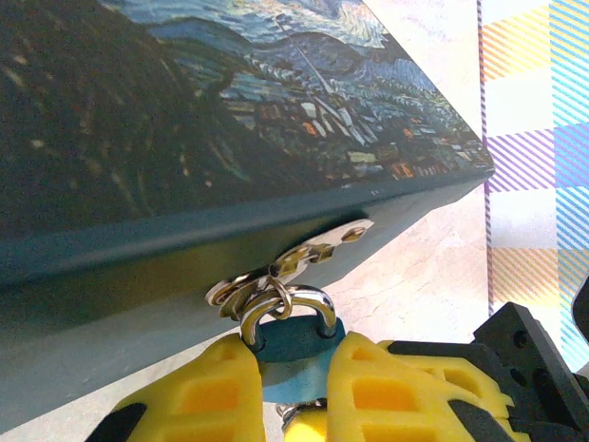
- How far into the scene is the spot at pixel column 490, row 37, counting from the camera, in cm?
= 58.1
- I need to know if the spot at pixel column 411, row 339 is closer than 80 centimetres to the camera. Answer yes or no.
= yes
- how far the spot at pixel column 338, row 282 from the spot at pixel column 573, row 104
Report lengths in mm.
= 480
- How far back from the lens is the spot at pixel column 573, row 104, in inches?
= 20.3
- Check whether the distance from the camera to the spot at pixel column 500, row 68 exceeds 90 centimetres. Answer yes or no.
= no
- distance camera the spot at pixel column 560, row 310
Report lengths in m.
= 0.540
